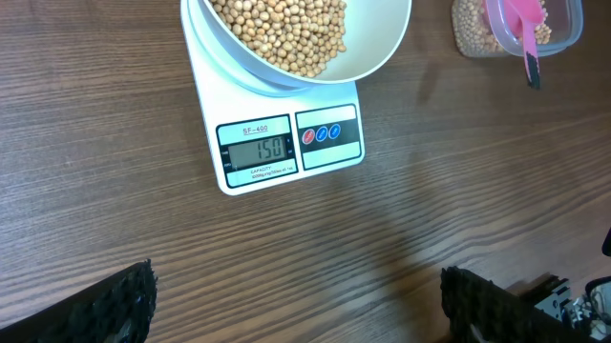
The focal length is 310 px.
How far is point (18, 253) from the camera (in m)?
0.220
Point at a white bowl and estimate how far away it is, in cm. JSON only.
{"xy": [376, 19], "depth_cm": 26.1}
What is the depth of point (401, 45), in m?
0.364
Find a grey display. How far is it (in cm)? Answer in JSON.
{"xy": [262, 151], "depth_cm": 27.6}
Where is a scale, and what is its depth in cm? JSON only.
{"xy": [284, 130], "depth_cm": 28.3}
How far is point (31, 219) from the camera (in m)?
0.223
